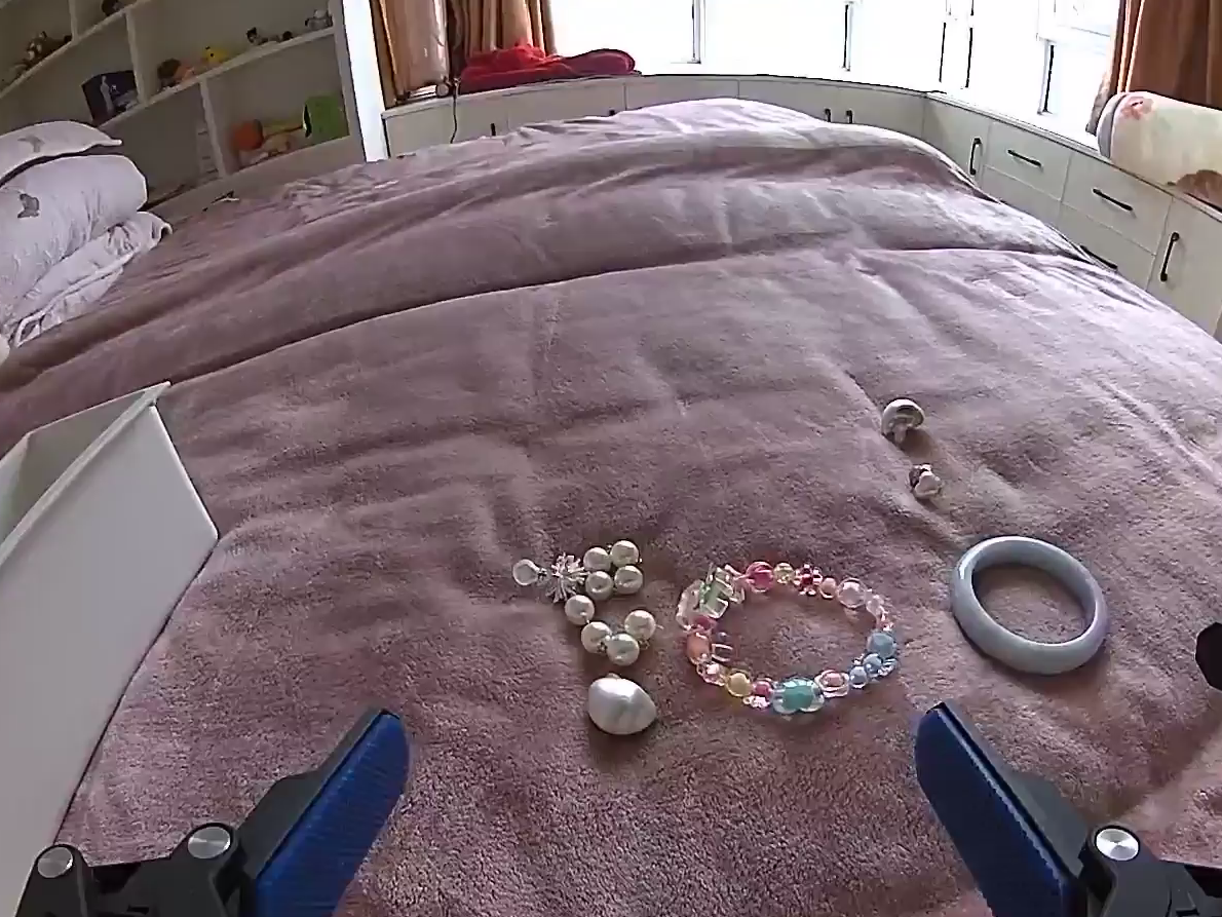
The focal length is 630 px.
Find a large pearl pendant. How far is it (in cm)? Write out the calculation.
Pixel: (618, 705)
Edge pixels: (586, 704), (654, 704)
Size in pixels = 654 - 586 = 68 px
Actual size ≈ 2.3 cm
Depth = focal length * actual size / size in pixels = 630 * 2.3 / 68 = 21.3 cm
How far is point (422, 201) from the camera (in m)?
0.59
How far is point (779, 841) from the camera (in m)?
0.17
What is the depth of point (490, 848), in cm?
17.1
